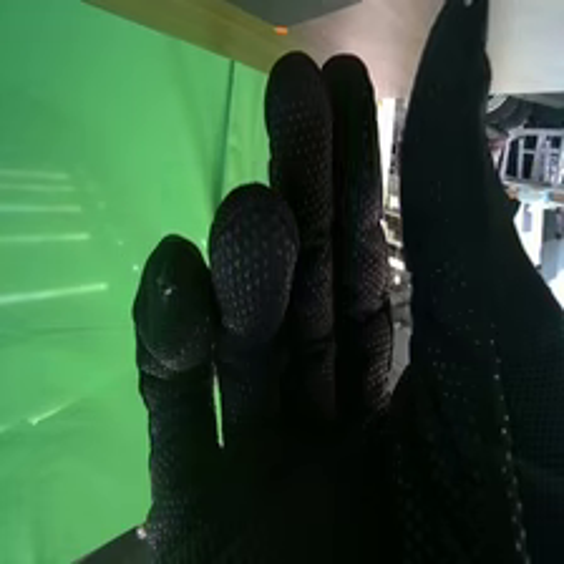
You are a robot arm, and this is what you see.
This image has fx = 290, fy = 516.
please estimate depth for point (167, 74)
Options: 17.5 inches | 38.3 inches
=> 38.3 inches
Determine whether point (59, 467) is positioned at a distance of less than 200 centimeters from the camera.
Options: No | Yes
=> Yes
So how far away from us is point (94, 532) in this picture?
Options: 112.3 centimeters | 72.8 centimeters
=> 112.3 centimeters
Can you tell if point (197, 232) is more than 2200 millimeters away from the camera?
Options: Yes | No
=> No
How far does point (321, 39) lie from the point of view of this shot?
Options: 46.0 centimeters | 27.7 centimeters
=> 27.7 centimeters
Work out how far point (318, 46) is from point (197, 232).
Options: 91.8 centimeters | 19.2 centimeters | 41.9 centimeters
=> 91.8 centimeters
